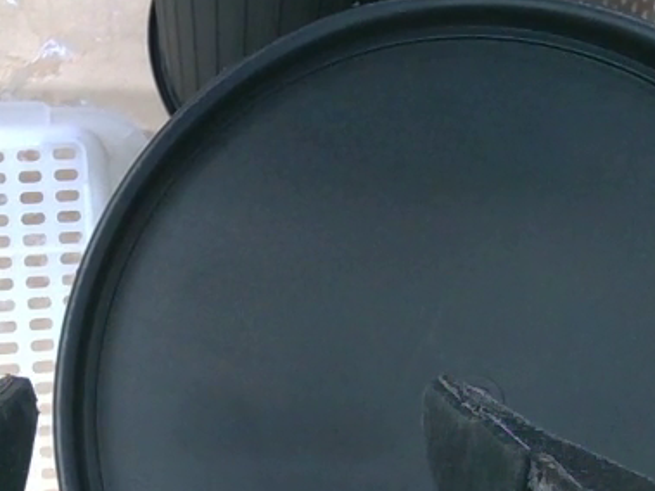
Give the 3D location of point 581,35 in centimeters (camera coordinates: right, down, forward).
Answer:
(7.3, -6.1, 23.5)

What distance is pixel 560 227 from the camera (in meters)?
0.227

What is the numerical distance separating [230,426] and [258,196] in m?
0.067

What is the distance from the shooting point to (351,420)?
8.21 inches

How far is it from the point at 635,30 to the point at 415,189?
0.076 meters

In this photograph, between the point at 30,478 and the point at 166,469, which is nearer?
the point at 166,469

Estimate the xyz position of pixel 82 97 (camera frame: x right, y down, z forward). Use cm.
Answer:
(-16.1, -9.6, 48.1)

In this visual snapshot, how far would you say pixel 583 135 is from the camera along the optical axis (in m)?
0.233

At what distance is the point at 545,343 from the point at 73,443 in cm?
13.4

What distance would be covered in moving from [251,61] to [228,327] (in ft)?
0.253

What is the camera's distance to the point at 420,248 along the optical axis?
0.222m

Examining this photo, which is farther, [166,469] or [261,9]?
[261,9]

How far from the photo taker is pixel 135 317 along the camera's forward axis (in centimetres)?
20.8

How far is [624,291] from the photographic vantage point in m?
0.224

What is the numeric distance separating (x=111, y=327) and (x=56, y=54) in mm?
337

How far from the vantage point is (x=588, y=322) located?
0.221m

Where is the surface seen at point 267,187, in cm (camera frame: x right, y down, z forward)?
(-1.8, -1.7, 22.1)

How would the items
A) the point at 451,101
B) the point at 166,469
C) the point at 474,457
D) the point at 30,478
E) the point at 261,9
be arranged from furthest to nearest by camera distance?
1. the point at 30,478
2. the point at 261,9
3. the point at 451,101
4. the point at 166,469
5. the point at 474,457

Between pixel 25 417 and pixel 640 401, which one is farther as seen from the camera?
pixel 640 401

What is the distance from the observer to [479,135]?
0.755ft

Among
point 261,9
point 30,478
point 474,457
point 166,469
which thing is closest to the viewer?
point 474,457

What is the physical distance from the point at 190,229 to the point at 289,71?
0.055m

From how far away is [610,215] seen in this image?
229 millimetres
